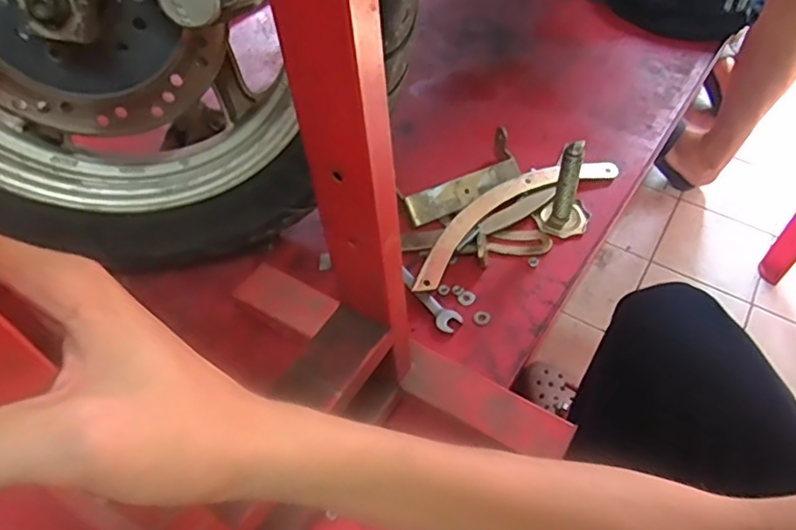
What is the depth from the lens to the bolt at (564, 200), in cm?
56.4
